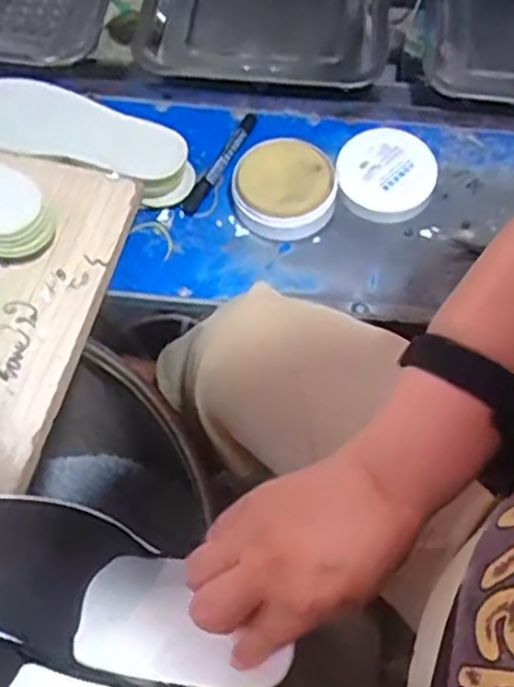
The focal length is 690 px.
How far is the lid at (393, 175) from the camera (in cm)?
71.9
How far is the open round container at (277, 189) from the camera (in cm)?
70.3
